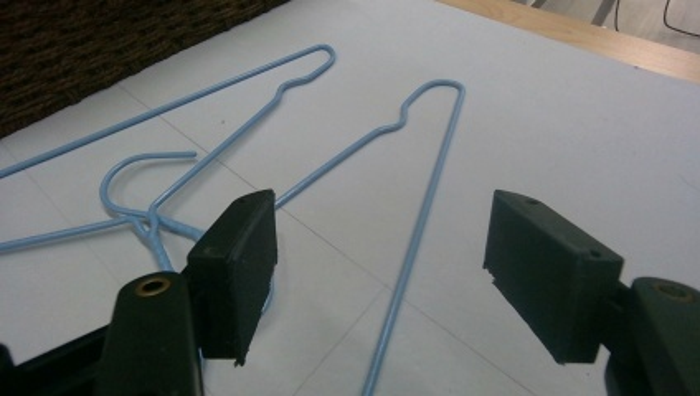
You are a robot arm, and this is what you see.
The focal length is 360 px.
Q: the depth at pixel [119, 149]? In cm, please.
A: 25.8
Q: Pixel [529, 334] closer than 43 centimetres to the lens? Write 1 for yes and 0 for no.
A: 1
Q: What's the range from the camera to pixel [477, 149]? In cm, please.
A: 25.4
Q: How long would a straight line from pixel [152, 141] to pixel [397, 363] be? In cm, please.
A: 22.7
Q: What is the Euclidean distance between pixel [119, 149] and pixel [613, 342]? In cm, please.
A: 29.5
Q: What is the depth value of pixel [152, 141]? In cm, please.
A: 26.3
